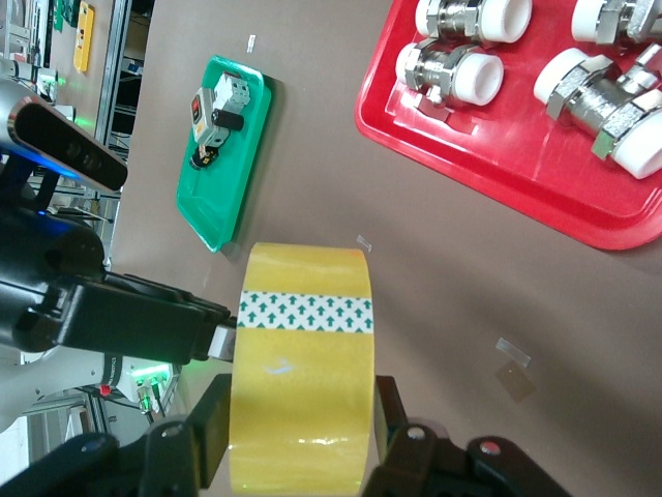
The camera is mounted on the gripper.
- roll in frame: true
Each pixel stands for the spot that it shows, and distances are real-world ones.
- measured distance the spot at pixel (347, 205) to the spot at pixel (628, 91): 317mm
